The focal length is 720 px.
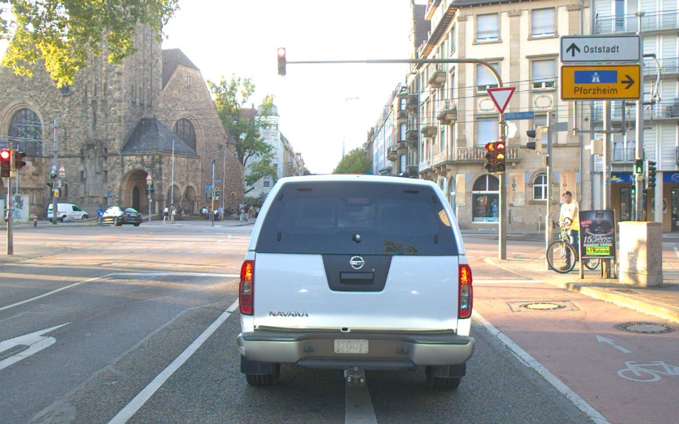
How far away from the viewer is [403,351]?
204 inches

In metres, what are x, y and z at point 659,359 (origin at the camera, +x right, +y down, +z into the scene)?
(3.17, 1.40, 7.03)

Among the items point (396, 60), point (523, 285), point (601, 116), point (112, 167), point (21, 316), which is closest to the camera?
point (21, 316)

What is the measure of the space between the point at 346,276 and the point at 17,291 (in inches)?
393

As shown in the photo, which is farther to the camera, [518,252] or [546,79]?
[546,79]

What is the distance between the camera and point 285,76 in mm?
22417

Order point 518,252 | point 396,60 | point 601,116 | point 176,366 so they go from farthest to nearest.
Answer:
point 601,116
point 518,252
point 396,60
point 176,366

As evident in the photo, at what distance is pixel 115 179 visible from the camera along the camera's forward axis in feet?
255

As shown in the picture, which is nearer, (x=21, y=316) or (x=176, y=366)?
(x=176, y=366)

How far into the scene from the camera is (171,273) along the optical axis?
15647 millimetres

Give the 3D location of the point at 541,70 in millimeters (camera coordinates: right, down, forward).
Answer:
(14025, -9395, 49430)

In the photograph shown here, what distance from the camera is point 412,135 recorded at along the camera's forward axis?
77677mm

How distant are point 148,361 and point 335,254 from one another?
8.83 ft

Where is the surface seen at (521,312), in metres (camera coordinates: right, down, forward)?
(2.60, 1.37, 10.18)

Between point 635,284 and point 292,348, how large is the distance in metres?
8.03

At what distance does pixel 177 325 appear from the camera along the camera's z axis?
9064 mm

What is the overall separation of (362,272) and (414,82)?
76.1m

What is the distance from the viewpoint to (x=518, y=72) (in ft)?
164

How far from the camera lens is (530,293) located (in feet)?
39.9

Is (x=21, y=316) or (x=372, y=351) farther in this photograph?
(x=21, y=316)

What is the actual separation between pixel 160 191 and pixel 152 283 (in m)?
63.7

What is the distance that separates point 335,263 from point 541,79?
4721cm

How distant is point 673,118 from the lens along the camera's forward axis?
4548cm
